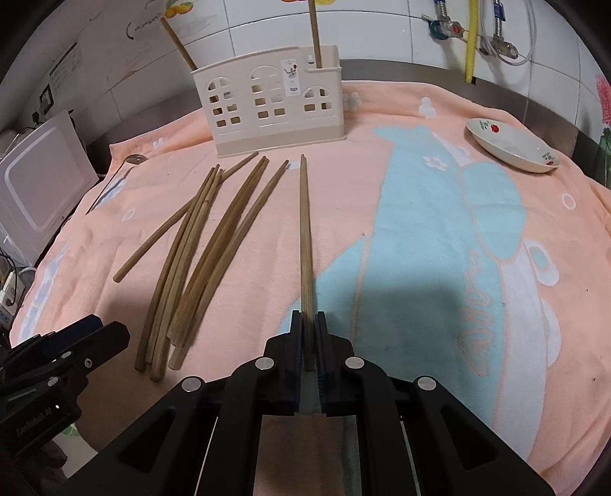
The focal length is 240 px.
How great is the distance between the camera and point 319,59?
0.212 metres

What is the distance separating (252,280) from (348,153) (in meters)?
0.204

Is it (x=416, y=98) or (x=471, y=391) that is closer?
(x=471, y=391)

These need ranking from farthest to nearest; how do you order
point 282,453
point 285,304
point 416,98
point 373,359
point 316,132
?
point 416,98, point 316,132, point 285,304, point 373,359, point 282,453

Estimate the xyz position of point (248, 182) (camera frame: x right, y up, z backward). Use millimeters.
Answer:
(-60, 83, -238)

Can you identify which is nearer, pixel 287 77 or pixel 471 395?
pixel 471 395

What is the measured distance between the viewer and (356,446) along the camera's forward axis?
84 mm

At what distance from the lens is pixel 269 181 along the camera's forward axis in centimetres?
24.1

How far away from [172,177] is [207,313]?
10.25 inches

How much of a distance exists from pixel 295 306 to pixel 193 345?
7.0cm

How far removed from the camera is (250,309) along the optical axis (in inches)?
5.60

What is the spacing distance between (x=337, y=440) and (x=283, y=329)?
2.75 inches

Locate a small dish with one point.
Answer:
[511, 147]

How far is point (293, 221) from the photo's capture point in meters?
0.192

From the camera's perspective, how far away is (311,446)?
87mm

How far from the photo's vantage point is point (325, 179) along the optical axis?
230 mm

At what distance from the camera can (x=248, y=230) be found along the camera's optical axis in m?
0.191

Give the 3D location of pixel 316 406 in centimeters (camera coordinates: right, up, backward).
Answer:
(0.6, -7.3, -10.0)
